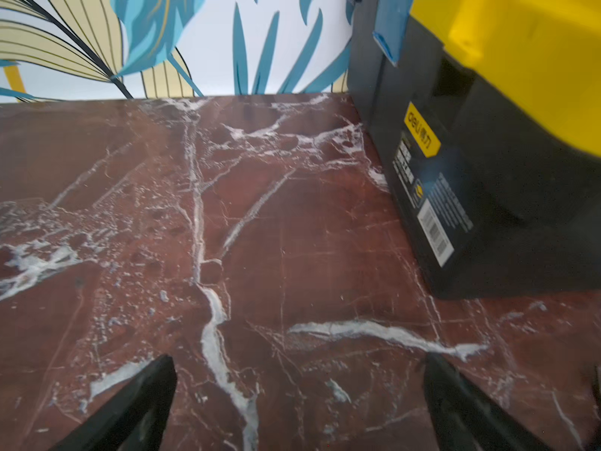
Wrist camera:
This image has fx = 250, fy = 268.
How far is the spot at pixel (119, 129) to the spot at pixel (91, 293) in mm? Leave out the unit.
219

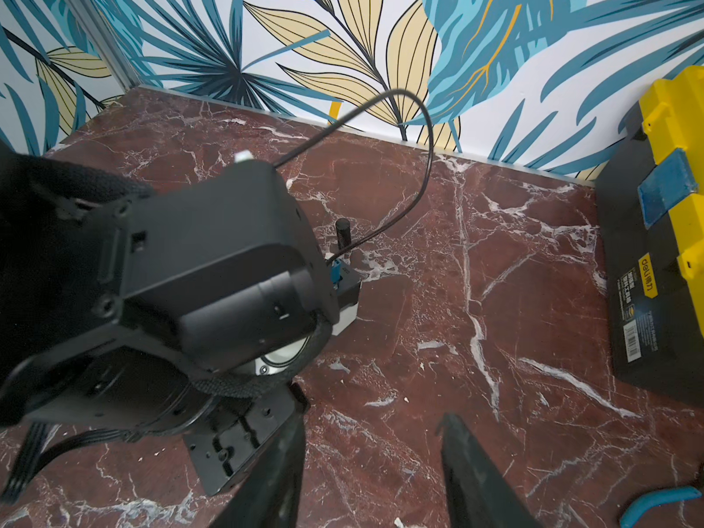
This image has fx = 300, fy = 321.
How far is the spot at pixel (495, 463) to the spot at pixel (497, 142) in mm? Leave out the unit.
479

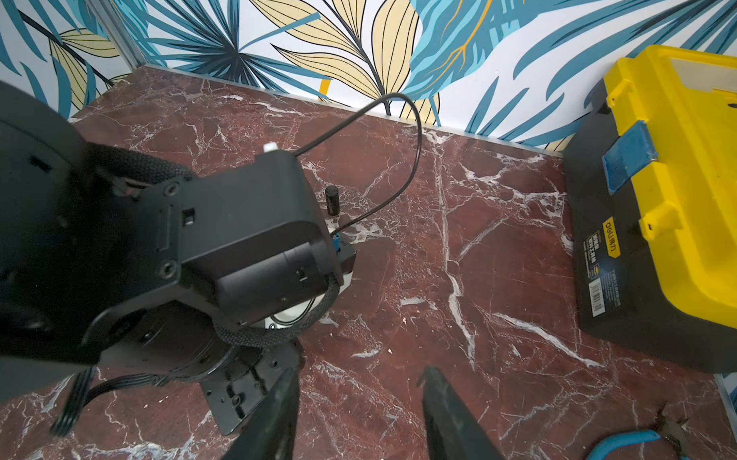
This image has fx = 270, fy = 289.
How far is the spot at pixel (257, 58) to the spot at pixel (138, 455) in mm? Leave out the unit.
651

